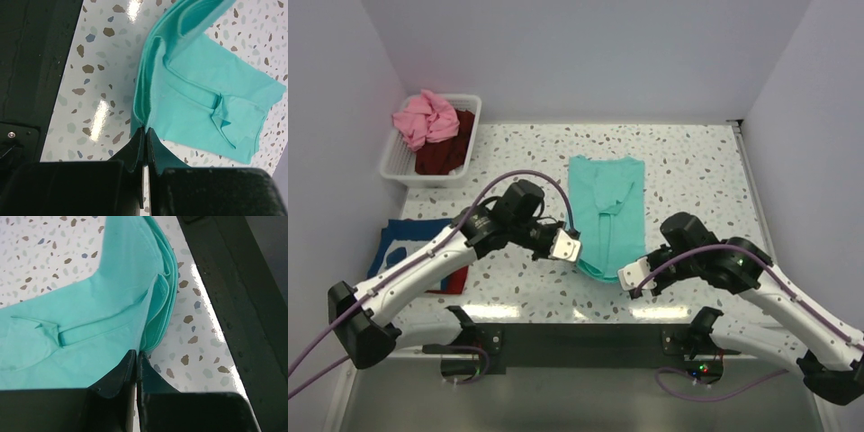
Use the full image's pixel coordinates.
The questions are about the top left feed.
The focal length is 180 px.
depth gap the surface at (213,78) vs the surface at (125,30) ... 99 mm
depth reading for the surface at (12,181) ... 32 mm
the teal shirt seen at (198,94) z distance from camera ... 397 mm
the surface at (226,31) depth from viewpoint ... 387 mm
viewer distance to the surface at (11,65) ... 251 mm
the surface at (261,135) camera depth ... 528 mm
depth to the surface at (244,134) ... 487 mm
